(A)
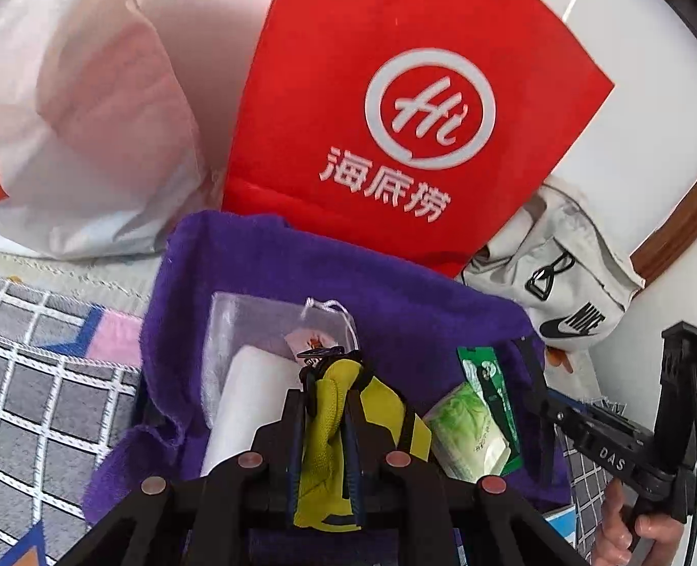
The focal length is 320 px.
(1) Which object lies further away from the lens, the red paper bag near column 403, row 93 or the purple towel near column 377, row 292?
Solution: the purple towel
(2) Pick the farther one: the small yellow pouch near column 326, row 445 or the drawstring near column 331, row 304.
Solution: the drawstring
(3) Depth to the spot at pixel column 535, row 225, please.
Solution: 27 centimeters
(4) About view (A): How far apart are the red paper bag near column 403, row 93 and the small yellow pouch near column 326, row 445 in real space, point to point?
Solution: 19 centimeters
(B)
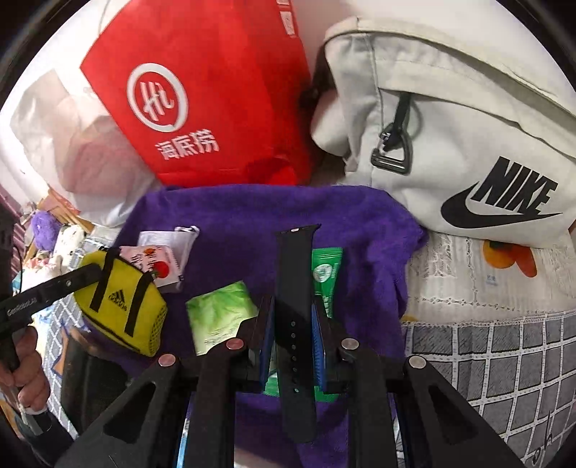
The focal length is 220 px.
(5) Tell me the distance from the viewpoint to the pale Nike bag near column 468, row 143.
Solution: 10 centimeters
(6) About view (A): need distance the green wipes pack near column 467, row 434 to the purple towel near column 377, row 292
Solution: 13 centimeters
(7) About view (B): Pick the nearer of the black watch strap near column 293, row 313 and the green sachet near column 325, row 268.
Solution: the black watch strap
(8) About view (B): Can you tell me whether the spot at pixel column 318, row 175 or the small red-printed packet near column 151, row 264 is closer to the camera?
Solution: the small red-printed packet near column 151, row 264
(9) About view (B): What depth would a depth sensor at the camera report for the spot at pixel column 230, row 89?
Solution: 14 centimeters
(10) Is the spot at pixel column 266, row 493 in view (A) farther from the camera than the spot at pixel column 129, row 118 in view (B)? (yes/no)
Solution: no
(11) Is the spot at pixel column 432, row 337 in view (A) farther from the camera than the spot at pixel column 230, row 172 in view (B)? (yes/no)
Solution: yes
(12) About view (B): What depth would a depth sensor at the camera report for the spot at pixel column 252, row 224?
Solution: 23 centimeters
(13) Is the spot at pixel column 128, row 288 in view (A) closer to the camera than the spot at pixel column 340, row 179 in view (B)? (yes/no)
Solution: yes
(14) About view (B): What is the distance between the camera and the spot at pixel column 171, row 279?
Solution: 20 centimeters
